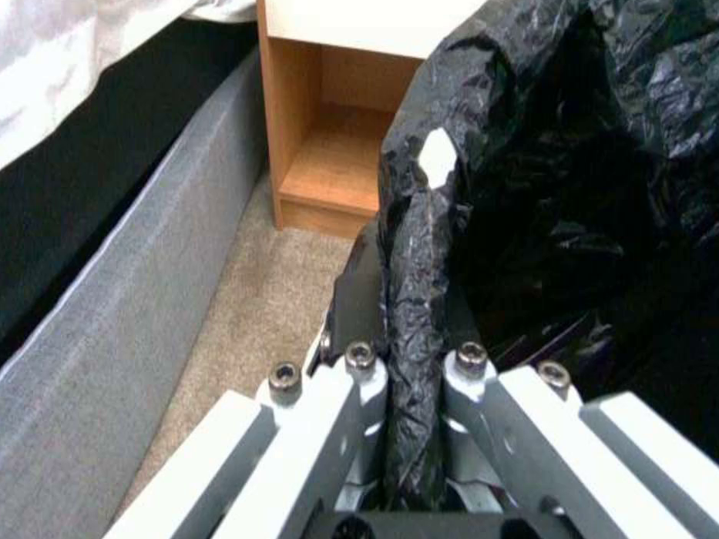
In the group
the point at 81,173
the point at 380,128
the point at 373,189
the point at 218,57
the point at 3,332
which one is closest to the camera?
the point at 3,332

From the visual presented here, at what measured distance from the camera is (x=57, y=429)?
0.331 metres

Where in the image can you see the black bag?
(418,244)

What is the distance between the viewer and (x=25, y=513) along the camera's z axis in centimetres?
31.1

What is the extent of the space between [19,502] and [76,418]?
0.061 meters

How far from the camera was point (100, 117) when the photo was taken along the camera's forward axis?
386 mm

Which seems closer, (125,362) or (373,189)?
(125,362)

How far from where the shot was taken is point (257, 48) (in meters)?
0.758

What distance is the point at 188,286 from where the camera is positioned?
0.532m

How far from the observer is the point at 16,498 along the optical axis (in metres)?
0.301

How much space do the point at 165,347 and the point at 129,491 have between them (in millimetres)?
131

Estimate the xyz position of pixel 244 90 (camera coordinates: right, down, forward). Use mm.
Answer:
(-211, -248, 690)

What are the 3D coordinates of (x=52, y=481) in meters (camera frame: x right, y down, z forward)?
(-0.275, 0.142, 0.332)

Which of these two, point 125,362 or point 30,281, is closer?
point 30,281

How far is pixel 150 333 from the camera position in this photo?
17.76 inches

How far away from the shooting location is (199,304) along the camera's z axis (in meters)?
0.569

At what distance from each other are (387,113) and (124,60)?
592mm

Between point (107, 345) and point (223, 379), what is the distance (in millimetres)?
184
